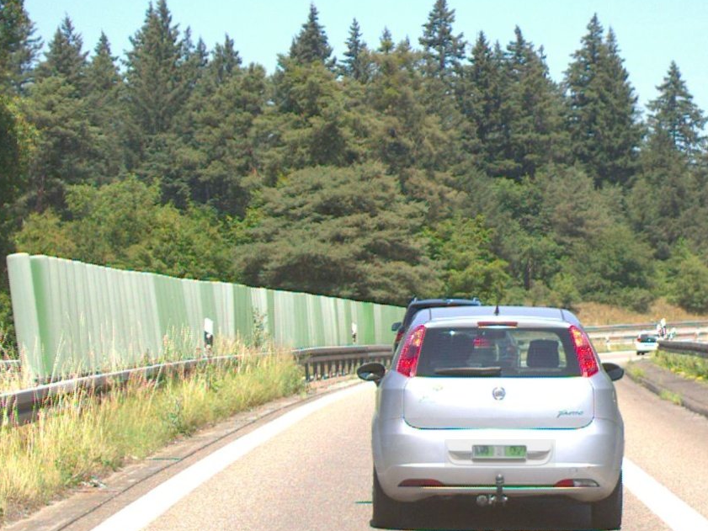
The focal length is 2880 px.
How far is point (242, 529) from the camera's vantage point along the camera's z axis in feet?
62.3

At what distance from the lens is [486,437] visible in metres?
17.7

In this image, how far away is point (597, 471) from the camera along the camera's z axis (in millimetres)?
17618

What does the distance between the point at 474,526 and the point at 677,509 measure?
233 centimetres

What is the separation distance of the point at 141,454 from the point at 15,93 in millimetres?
48831

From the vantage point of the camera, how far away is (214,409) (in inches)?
1318

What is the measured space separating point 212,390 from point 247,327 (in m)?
11.9

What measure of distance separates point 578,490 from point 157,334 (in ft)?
61.1

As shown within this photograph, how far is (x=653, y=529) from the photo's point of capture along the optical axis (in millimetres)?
18735

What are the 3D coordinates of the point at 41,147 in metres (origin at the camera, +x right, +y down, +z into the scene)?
(-8.24, -3.09, 76.28)

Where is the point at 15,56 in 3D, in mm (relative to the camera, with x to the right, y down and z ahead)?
(-8597, -5261, 73571)

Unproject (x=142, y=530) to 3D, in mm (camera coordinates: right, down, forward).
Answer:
(-1403, 1754, 19174)

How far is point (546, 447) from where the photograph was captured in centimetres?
1764

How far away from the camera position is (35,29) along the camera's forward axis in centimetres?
7381

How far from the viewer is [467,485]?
1763cm

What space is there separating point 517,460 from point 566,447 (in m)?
0.33

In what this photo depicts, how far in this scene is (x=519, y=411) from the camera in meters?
17.7
